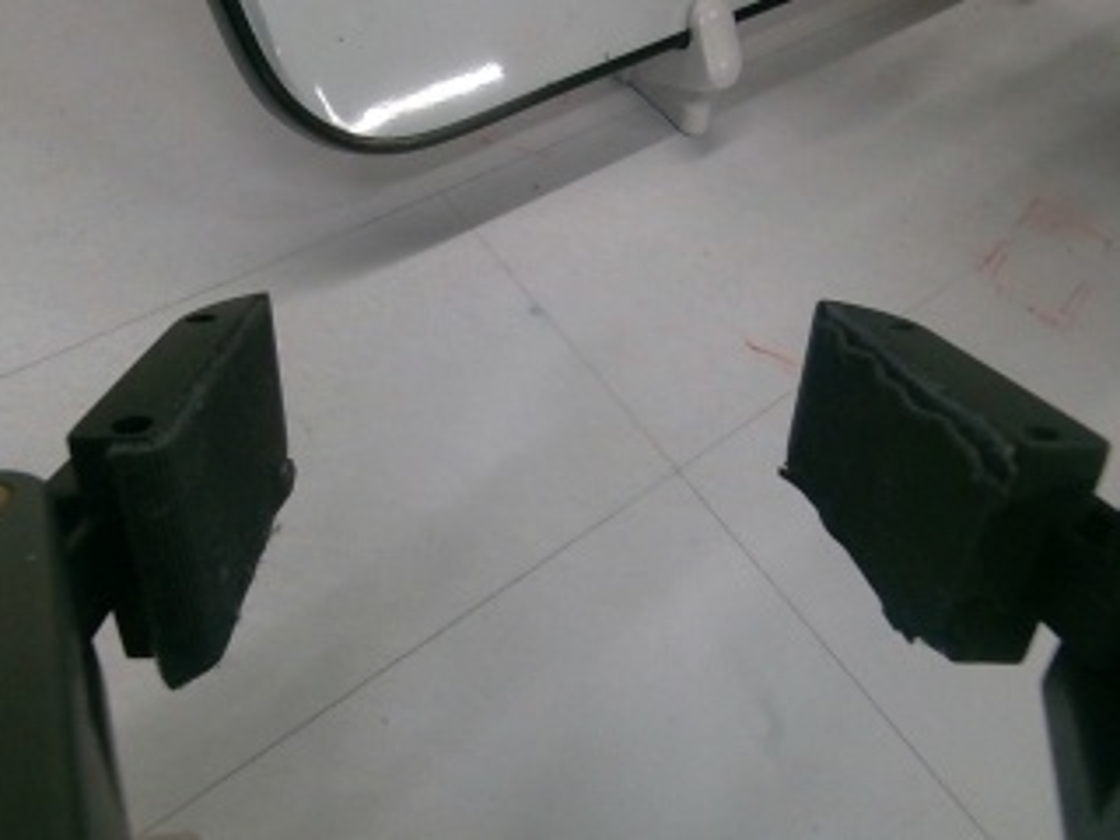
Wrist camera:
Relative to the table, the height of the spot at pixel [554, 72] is 0.03 metres.
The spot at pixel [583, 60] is 0.03 metres above the table.
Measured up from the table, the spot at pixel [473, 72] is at 0.03 metres.
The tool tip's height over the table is 0.05 metres.
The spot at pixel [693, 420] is 0.00 metres above the table.
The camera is 0.14 metres above the table.
